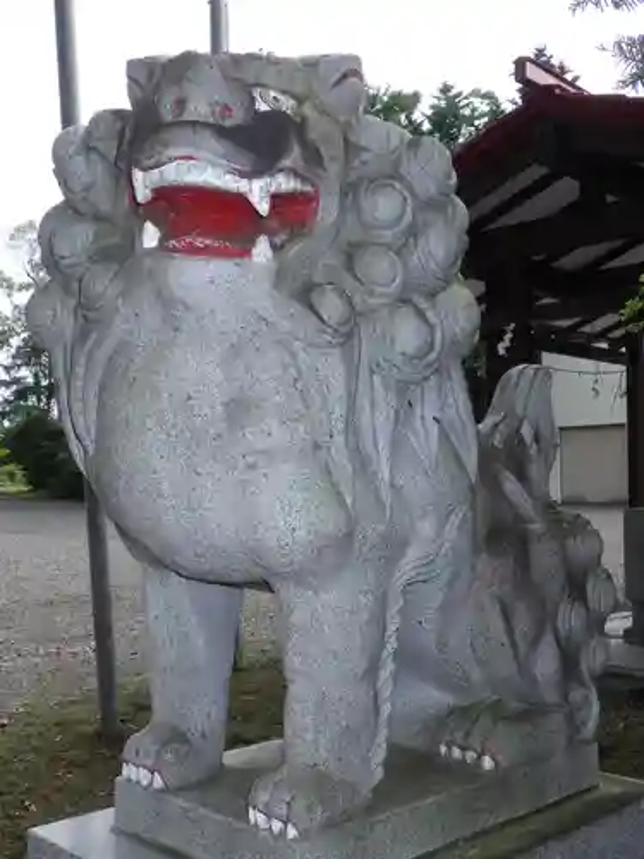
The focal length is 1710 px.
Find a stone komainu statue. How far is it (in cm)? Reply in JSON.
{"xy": [309, 432], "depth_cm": 235.3}
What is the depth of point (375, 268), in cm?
235.7
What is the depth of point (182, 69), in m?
2.251
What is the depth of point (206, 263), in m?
2.293
